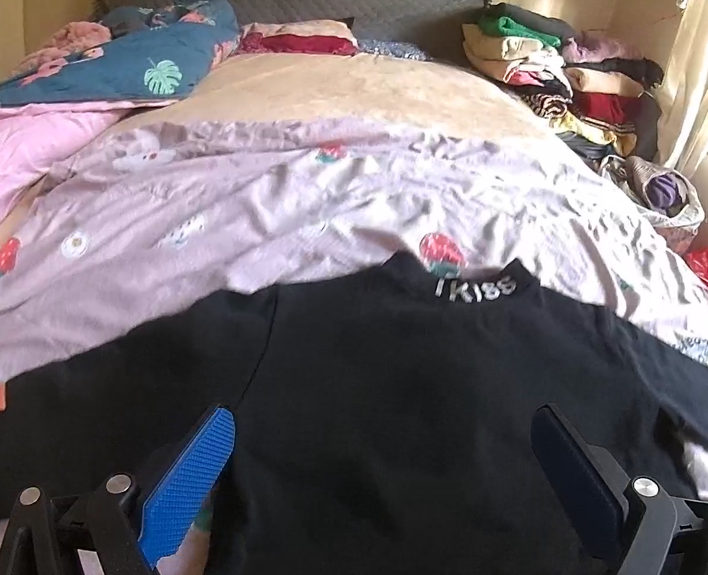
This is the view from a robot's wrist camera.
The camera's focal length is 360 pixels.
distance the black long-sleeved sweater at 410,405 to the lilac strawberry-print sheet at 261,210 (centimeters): 27.7
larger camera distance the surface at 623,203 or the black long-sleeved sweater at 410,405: surface at 623,203
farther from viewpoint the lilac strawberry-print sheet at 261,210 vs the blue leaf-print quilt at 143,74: blue leaf-print quilt
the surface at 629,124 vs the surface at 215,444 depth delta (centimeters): 121.2
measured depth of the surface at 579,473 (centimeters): 7.0
